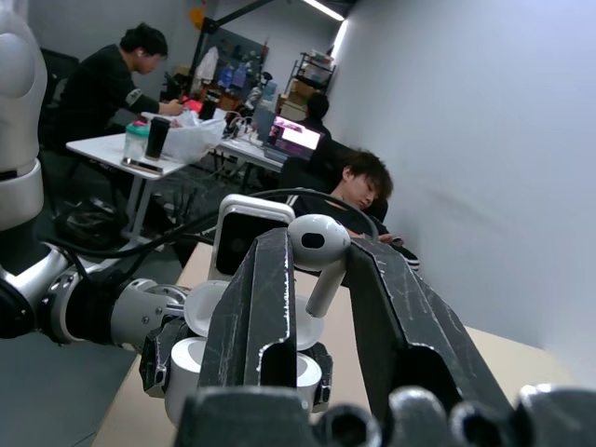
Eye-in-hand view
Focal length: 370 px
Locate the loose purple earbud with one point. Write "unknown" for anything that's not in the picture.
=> unknown
Tell me: pixel column 458, row 345 or the glossy white stemmed earbud, which is nearer the camera? Write "unknown" for anything that's not in the picture.
=> Pixel column 458, row 345
